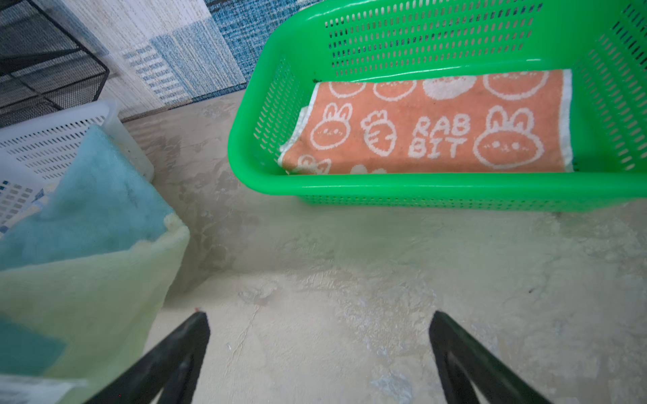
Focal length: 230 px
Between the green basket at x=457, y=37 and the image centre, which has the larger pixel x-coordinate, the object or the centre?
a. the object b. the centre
a
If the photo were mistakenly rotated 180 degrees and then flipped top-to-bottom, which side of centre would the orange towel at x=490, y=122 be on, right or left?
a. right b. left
b
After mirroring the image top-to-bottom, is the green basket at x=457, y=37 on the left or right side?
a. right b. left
a
